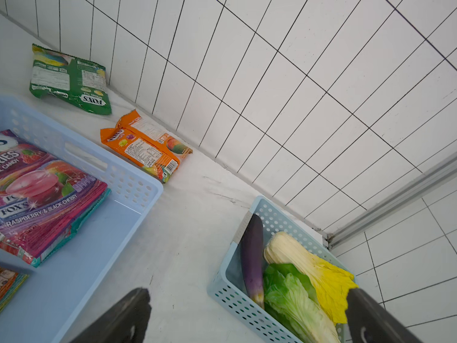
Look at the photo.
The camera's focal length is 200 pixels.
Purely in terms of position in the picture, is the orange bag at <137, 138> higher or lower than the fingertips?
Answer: higher
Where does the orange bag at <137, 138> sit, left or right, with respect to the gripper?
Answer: left
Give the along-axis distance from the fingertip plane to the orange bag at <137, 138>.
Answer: 375 millimetres
